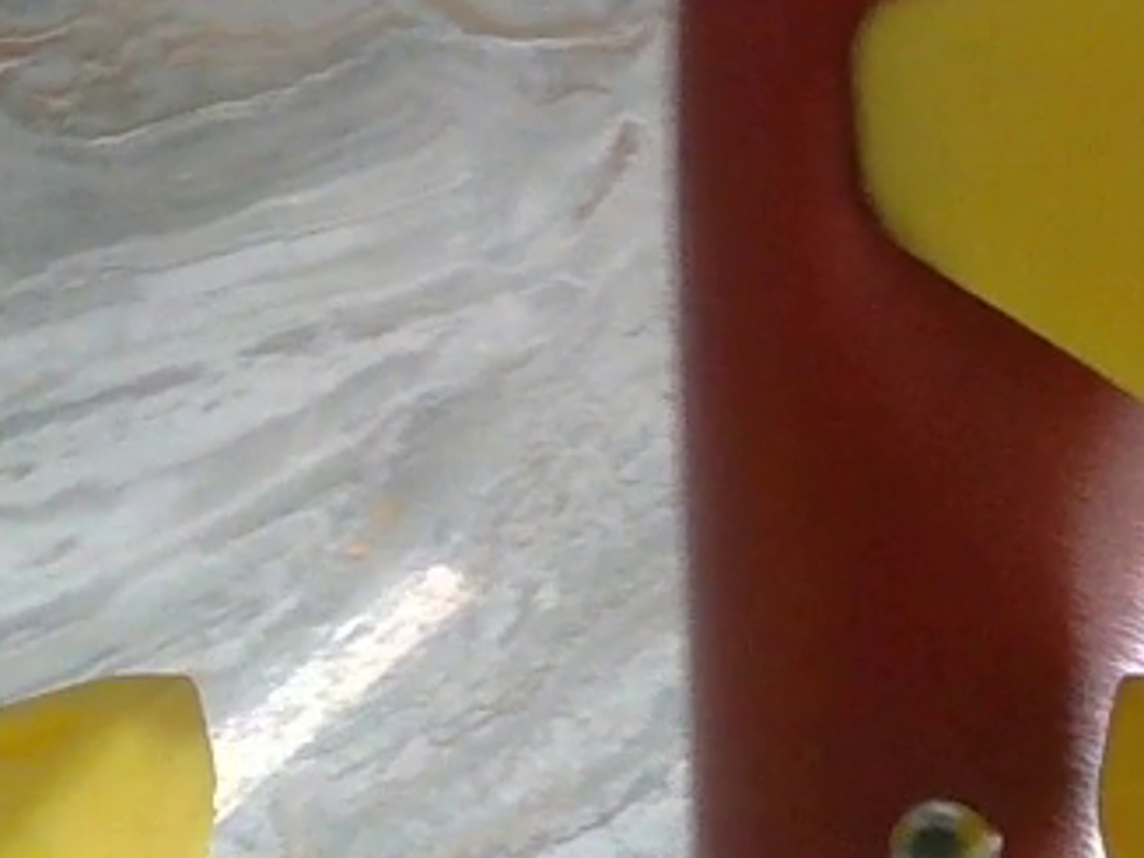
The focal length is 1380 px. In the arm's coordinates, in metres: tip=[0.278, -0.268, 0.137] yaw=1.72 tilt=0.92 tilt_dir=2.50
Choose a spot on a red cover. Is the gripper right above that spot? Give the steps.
Red cover: pixel (949, 534)
Where the gripper would land: (27, 595)
Offset right in the picture ≈ 0.011 m
Offset up in the picture ≈ 0.014 m
Picture right, in the arm's axes = (cos(yaw), sin(yaw)) = (cos(1.72), sin(1.72)) = (-0.149, 0.989)
Picture up, in the arm's axes = (-sin(yaw), cos(yaw)) = (-0.989, -0.149)
Move = offset right × picture right + offset up × picture up = 0.011 × (-0.149, 0.989) + 0.014 × (-0.989, -0.149) = (-0.015, 0.009) m
New position = tip + move = (0.278, -0.268) + (-0.015, 0.009) = (0.263, -0.259) m
Distance to move = √((-0.015)² + 0.009²) = 0.017 m
Lined up (within 0.02 m)? 0.017 < 0.02, so yes
